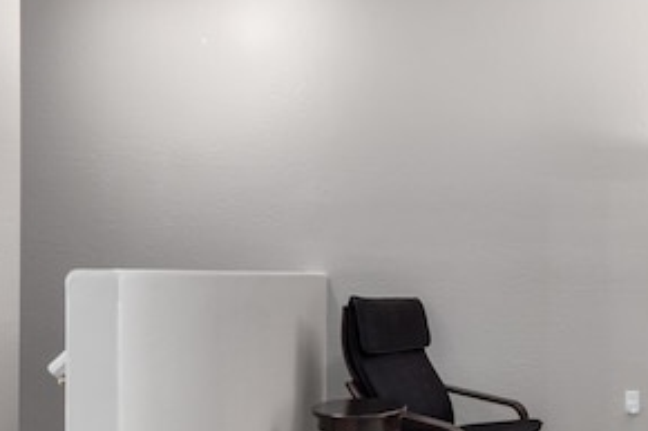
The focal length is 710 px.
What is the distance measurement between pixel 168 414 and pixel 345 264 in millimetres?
2186

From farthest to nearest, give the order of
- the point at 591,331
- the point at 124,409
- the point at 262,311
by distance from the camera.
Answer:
the point at 591,331
the point at 262,311
the point at 124,409

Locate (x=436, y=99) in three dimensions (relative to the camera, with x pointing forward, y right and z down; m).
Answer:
(3.90, 0.63, -0.63)

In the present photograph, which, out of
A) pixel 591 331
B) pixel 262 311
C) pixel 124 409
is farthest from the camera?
pixel 591 331

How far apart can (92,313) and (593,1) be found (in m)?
3.27

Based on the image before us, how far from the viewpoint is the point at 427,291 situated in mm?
3835

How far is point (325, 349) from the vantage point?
12.8 ft

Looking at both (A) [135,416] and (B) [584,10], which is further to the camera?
(B) [584,10]

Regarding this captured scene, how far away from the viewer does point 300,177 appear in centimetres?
400

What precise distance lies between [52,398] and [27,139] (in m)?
1.40

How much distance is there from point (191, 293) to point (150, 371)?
343 mm

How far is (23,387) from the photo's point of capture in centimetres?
412

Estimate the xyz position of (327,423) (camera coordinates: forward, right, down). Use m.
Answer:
(2.64, 0.02, 0.78)

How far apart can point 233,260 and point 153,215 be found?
1.63 ft

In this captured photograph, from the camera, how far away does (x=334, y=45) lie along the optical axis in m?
4.02

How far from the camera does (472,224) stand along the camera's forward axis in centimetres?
382

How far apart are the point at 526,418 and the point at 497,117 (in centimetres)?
163

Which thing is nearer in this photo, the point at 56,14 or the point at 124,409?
the point at 124,409

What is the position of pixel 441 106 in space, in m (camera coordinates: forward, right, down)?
(3.89, 0.65, -0.60)

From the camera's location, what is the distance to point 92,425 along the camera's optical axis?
1.53 metres

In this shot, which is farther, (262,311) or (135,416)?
(262,311)

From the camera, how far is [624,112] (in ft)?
12.1

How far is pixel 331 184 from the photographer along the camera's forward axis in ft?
13.0
